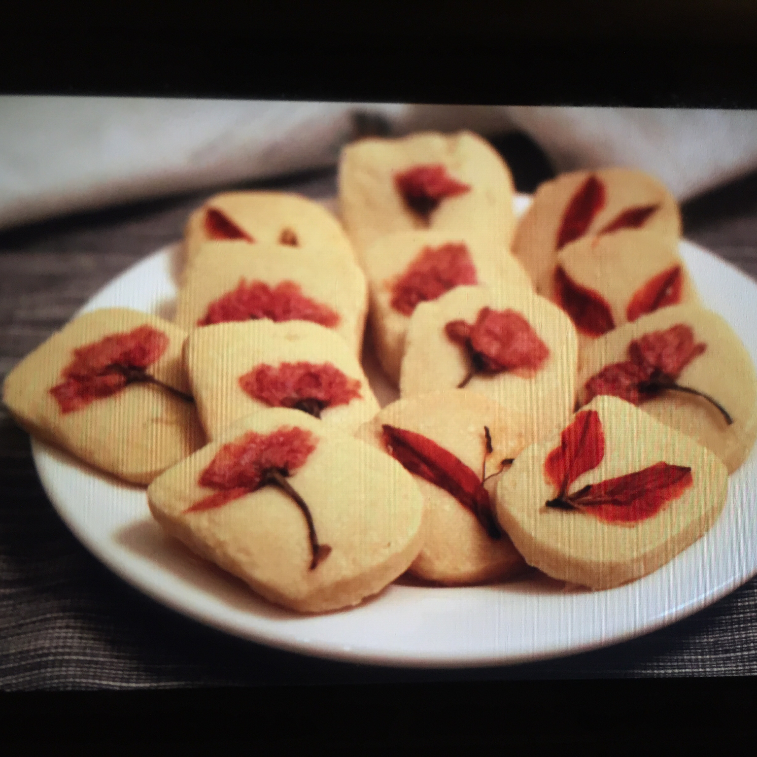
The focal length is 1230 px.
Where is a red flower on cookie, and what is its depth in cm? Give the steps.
Location: (652, 368)
Endpoints: (584, 387), (706, 347)
Apparent size = sqrt((706 - 584)^2 + (387 - 347)^2) = 128 px
Physical size ≈ 2.8 cm
Distance from the camera = focal length * physical size / apparent size = 1230 * 2.8 / 128 = 26.9 cm
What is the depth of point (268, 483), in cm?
23.6
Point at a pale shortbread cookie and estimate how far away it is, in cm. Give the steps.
Location: (279, 528)
Endpoints: (150, 503), (420, 531)
Apparent size = sqrt((420 - 150)^2 + (531 - 503)^2) = 271 px
Physical size ≈ 5.1 cm
Distance from the camera = focal length * physical size / apparent size = 1230 * 5.1 / 271 = 23.1 cm
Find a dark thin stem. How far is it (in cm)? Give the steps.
Location: (306, 512)
Endpoints: (274, 468), (325, 559)
Apparent size = sqrt((325 - 274)^2 + (559 - 468)^2) = 104 px
Physical size ≈ 2.0 cm
Distance from the camera = focal length * physical size / apparent size = 1230 * 2.0 / 104 = 23.7 cm
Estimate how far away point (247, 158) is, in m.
0.372
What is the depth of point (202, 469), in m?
0.238
